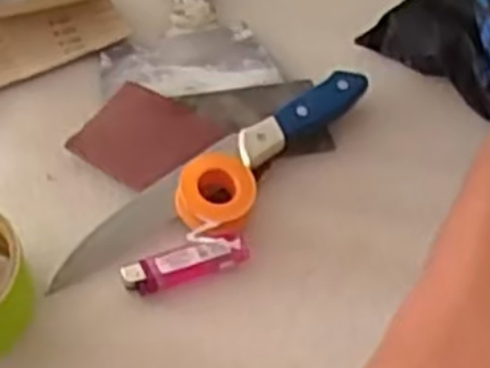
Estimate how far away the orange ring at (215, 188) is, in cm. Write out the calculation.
Edges: (215, 151), (215, 234)
Physical size across the line of sight ≈ 5.3 cm
Size in pixels = 234 - 151 = 83 px
Focal length ≈ 930 px
Depth = focal length * physical size / size in pixels = 930 * 5.3 / 83 = 59.4 cm
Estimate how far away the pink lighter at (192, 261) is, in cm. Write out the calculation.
Edges: (122, 282), (244, 241)
Physical size across the line of sight ≈ 7.8 cm
Size in pixels = sqrt((244 - 122)^2 + (282 - 241)^2) = 129 px
Depth = focal length * physical size / size in pixels = 930 * 7.8 / 129 = 56.2 cm
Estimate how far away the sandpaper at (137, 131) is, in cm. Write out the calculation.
Edges: (66, 148), (228, 132)
Physical size across the line of sight ≈ 11.1 cm
Size in pixels = sqrt((228 - 66)^2 + (148 - 132)^2) = 163 px
Depth = focal length * physical size / size in pixels = 930 * 11.1 / 163 = 63.3 cm
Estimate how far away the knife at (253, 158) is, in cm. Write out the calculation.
Edges: (54, 274), (367, 79)
Physical size across the line of sight ≈ 24.2 cm
Size in pixels = sqrt((367 - 54)^2 + (274 - 79)^2) = 369 px
Depth = focal length * physical size / size in pixels = 930 * 24.2 / 369 = 61.0 cm
